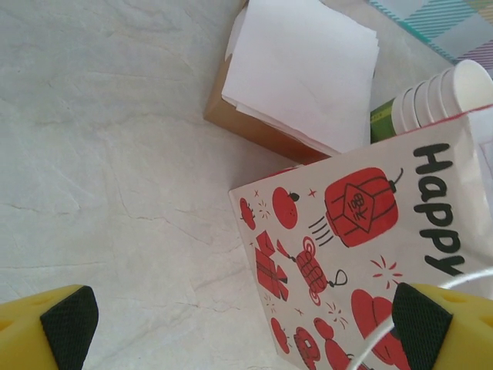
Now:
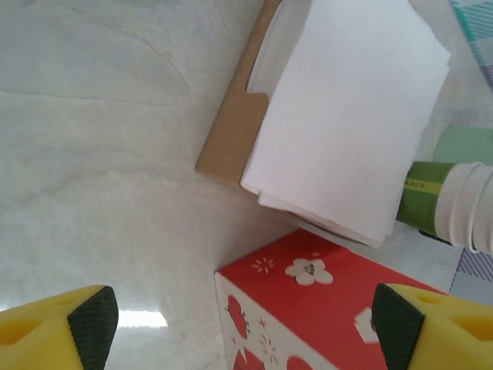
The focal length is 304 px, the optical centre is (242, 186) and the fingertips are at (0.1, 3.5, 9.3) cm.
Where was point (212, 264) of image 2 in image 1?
[226, 185]
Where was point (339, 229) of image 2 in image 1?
[311, 142]
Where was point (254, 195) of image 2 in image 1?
[233, 106]
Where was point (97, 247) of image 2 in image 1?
[146, 158]
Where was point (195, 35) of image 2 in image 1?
[192, 44]
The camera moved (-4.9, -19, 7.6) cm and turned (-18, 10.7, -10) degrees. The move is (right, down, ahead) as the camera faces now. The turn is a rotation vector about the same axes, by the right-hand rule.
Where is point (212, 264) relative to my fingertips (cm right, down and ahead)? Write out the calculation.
Same point in image 1: (226, 185)
Lens distortion: small
With the camera's turn undone = (226, 185) rotated by (18, -10.7, 10) degrees = (174, 76)
Shift in y = 76 - 264 = -188 px
Pixels from centre = 76 - 186 = -110 px
Depth = (focal length * move down - pixels from centre * move ahead) / shift = (304 * (-19) - (-110) * 7.6) / (-188) = (-5776 - (-836)) / (-188) = -4940 / (-188) = 26.3 cm
Right of the camera = (x - centre x) * depth / focal length = (212 - 242) * 26.3 / 304 = -2.6 cm
Down from the camera = (y - centre y) * depth / focal length = (264 - 186) * 26.3 / 304 = 6.7 cm
From the fingertips = (right, down, depth) - fingertips = (-2.6, 6.7, 26.3) - (0.1, 3.5, 9.3) = (-2.7, 3.2, 17.0) cm
Is that point where the fingertips would close? no
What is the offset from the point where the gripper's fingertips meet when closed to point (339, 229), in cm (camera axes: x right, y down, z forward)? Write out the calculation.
Same point in image 1: (311, 142)
Lens distortion: small
With the camera's turn undone = (311, 142) rotated by (18, -10.7, 10) degrees = (272, 48)
Shift in y = 48 - 229 = -181 px
Pixels from centre = 48 - 186 = -138 px
Depth = (focal length * move down - pixels from centre * move ahead) / shift = (304 * (-19) - (-138) * 7.6) / (-181) = (-5776 - (-1048.8)) / (-181) = -4727.2 / (-181) = 26.1 cm
Right of the camera = (x - centre x) * depth / focal length = (339 - 242) * 26.1 / 304 = 8.3 cm
Down from the camera = (y - centre y) * depth / focal length = (229 - 186) * 26.1 / 304 = 3.7 cm
From the fingertips = (right, down, depth) - fingertips = (8.3, 3.7, 26.1) - (0.1, 3.5, 9.3) = (8.2, 0.2, 16.8) cm
Is that point where the fingertips would close? no
